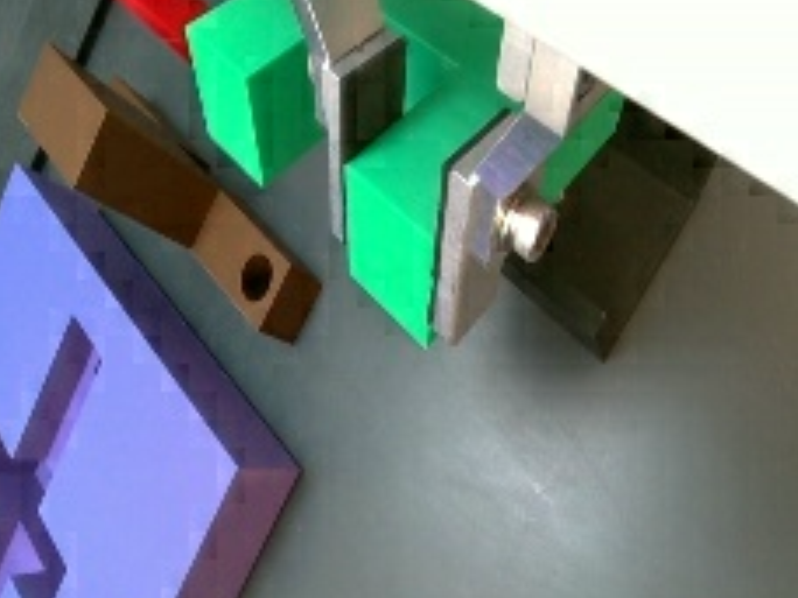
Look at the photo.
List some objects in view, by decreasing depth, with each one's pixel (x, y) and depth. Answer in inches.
- brown plastic block: [246, 264], 11.0 in
- brown plastic block: [103, 145], 9.2 in

